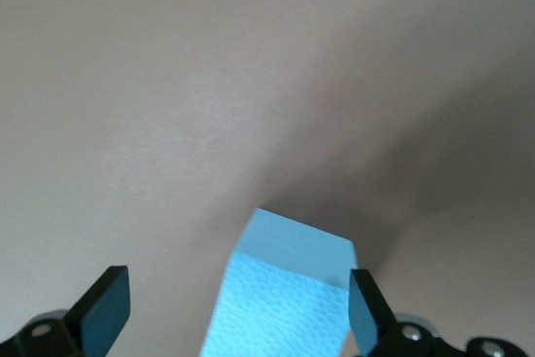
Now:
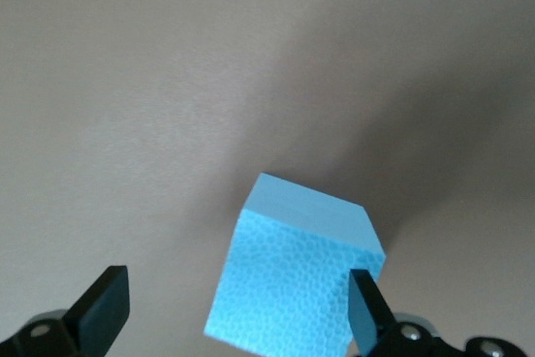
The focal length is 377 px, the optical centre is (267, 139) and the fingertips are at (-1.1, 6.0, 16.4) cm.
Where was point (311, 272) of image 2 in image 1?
[295, 308]
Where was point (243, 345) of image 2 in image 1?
out of view
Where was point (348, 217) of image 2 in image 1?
[333, 254]
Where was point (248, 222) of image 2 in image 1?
[238, 263]
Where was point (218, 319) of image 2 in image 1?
[212, 347]
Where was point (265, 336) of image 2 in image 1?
out of view
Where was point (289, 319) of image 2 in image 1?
[275, 349]
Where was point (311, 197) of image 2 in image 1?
[300, 233]
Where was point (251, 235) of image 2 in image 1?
[241, 274]
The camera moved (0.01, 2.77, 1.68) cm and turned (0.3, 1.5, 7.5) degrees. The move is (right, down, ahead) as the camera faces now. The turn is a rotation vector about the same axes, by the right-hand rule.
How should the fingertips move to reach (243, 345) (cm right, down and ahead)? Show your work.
Match in image 1: out of view, so can't triangulate
Estimated depth ≈ 15.3 cm
Right of the camera = (x - centre x) * depth / focal length = (243 - 267) * 15.3 / 377 = -1.0 cm
Down from the camera = (y - centre y) * depth / focal length = (345 - 139) * 15.3 / 377 = 8.4 cm
Offset = (right, down, depth) - fingertips = (-1.0, 8.4, 15.3) - (-1.1, 6.0, 16.4) = (0.1, 2.4, -1.1) cm
Would the fingertips close on that exact spot? no
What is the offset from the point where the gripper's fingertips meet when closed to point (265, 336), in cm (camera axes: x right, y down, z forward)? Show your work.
Match in image 1: out of view, so can't triangulate
Estimated depth ≈ 15.2 cm
Right of the camera = (x - centre x) * depth / focal length = (265 - 267) * 15.2 / 377 = -0.1 cm
Down from the camera = (y - centre y) * depth / focal length = (336 - 139) * 15.2 / 377 = 7.9 cm
Offset = (right, down, depth) - fingertips = (-0.1, 7.9, 15.2) - (-1.1, 6.0, 16.4) = (1.0, 1.9, -1.2) cm
Would the fingertips close on that exact spot? no
